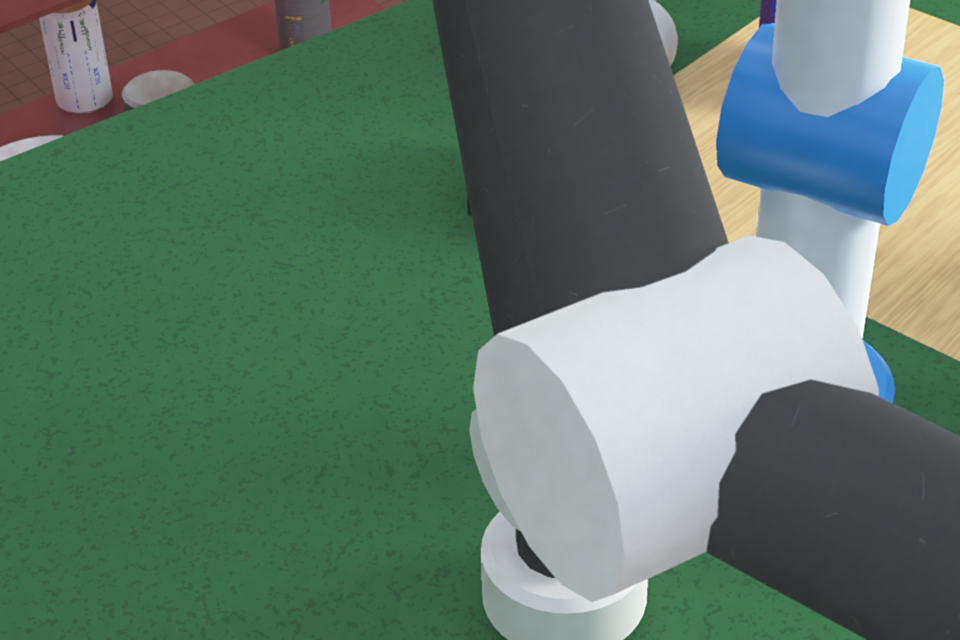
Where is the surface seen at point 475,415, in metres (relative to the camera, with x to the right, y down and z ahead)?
(-0.002, 0.037, 0.695)

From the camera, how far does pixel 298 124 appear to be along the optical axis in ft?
3.415

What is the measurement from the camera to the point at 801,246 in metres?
0.738

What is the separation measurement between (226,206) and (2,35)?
2003mm

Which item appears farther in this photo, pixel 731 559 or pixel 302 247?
pixel 302 247

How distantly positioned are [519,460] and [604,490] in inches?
1.30

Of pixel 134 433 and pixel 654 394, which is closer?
pixel 654 394

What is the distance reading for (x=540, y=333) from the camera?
322 millimetres

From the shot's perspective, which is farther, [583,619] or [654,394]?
[583,619]

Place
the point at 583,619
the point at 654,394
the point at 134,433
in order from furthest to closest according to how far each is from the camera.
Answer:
the point at 134,433 > the point at 583,619 > the point at 654,394

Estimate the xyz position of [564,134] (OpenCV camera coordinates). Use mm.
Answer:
(17, -37, 361)

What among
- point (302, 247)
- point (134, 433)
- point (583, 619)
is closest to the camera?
point (583, 619)

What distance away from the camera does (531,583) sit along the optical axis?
71.8 centimetres

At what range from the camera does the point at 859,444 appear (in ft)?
1.024

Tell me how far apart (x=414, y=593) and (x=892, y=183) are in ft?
0.857

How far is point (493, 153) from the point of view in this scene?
24.79 inches

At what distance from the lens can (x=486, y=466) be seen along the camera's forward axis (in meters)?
0.704

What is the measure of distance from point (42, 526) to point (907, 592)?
22.10 inches

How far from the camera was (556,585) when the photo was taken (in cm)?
71.7

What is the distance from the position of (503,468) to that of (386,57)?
2.538 ft

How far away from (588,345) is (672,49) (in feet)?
2.446

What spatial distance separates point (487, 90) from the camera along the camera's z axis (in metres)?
0.390

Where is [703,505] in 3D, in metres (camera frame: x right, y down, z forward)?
(0.040, 0.033, 0.317)
